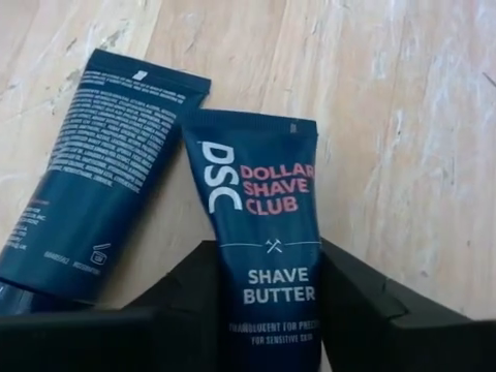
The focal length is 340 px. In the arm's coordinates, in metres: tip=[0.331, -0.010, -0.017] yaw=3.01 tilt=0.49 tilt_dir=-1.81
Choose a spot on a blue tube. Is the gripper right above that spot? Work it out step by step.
Blue tube: at (120, 134)
Going straight down, the gripper lands at: (267, 248)
Gap right in the picture ≈ -0.044 m
Gap up in the picture ≈ 0.033 m
Picture right, in the arm's axes = (cos(yaw), sin(yaw)) = (cos(3.01), sin(3.01)) = (-0.991, 0.131)
Picture up, in the arm's axes = (-sin(yaw), cos(yaw)) = (-0.131, -0.991)
Move = gap right × picture right + gap up × picture up = -0.044 × (-0.991, 0.131) + 0.033 × (-0.131, -0.991) = (0.039, -0.038) m
Target = tip + move = (0.331, -0.010) + (0.039, -0.038) = (0.370, -0.048) m
Distance to move = √(0.039² + (-0.038)²) = 0.054 m
Lined up (within 0.02 m)? 0.054 ≥ 0.02, so no
